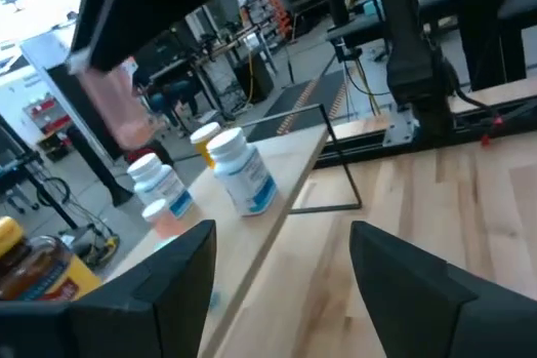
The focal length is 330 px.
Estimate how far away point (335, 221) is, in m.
0.512
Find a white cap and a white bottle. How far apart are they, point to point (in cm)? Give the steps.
White cap: at (200, 135), depth ≈ 45.5 cm
White bottle: at (243, 174), depth ≈ 32.1 cm
Difference in the image plane ≈ 8.3 cm
Depth difference = 45.5 - 32.1 = 13.4 cm
Distance = sqrt(difference in the image plane^2 + depth difference^2) = sqrt(8.3^2 + 13.4^2) = 15.8 cm
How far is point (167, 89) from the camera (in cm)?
422.7
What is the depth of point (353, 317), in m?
0.365
